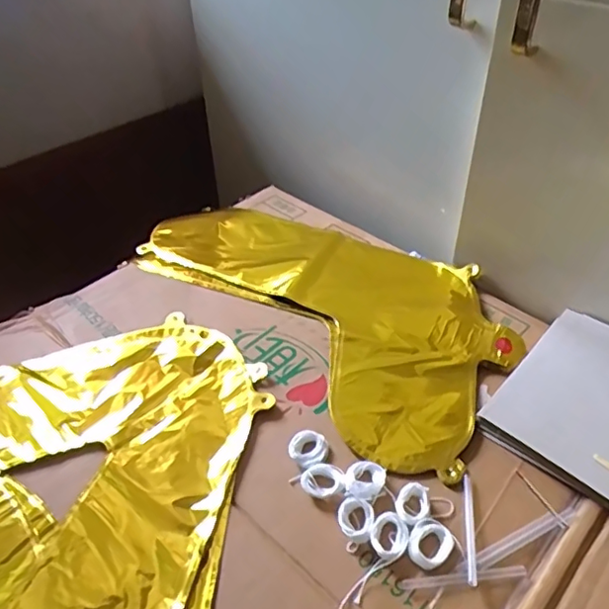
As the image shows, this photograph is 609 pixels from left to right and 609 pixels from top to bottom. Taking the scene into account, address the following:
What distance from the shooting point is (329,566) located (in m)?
0.377

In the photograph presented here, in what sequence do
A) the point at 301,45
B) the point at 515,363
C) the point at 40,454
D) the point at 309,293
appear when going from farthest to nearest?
the point at 301,45 → the point at 309,293 → the point at 515,363 → the point at 40,454

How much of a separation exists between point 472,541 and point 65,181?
0.845 m

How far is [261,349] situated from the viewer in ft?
1.718

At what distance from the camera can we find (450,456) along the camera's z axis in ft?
1.421

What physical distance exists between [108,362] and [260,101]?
0.726 meters

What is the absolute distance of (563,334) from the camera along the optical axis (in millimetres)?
515

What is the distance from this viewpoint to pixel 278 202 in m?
0.721

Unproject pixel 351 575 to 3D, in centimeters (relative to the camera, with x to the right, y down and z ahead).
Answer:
(3.0, 17.4, 37.2)

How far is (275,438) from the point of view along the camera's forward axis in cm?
44.4

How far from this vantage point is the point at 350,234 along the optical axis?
66.7 centimetres

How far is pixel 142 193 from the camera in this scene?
1.116m

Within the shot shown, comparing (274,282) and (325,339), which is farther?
(274,282)

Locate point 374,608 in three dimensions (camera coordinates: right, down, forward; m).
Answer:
(0.043, 0.187, 0.357)

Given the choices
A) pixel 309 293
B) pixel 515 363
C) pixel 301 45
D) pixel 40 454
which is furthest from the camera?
pixel 301 45

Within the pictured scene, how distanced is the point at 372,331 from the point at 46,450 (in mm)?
288

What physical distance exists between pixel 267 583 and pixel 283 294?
0.283 metres

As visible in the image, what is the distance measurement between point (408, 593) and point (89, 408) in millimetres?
279

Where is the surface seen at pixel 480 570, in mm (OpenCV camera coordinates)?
(113, 170, 371)

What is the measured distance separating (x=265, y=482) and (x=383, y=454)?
9.0 centimetres

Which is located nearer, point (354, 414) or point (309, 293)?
point (354, 414)

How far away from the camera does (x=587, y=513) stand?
40.1 centimetres

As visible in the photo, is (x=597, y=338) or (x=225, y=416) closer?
(x=225, y=416)
